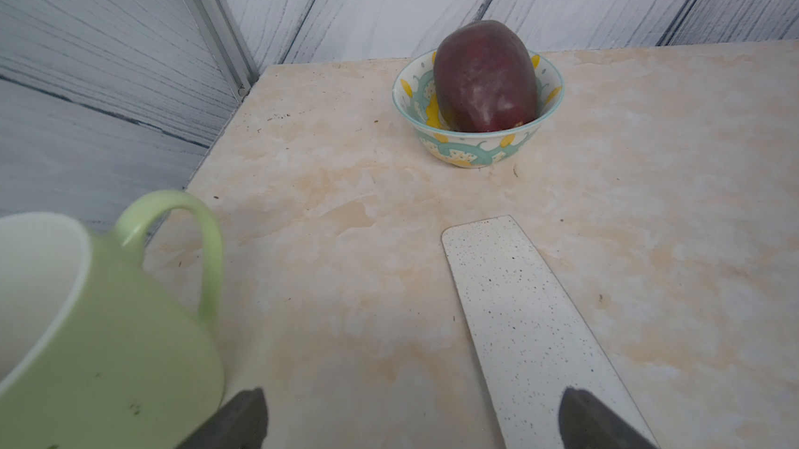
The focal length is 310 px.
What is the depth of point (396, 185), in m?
0.239
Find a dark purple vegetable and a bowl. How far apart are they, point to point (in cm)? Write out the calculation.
Dark purple vegetable: at (487, 94), depth ≈ 20.1 cm
Bowl: at (465, 149), depth ≈ 21.3 cm
Gap across the image ≈ 3.3 cm
Depth gap = 21.3 − 20.1 = 1.2 cm
Total distance = √(gap across the image² + depth gap²) = √(3.3² + 1.2²) = 3.5 cm
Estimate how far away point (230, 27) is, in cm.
36.2
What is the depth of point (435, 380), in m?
0.159
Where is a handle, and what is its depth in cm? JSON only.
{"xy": [131, 229], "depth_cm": 11.4}
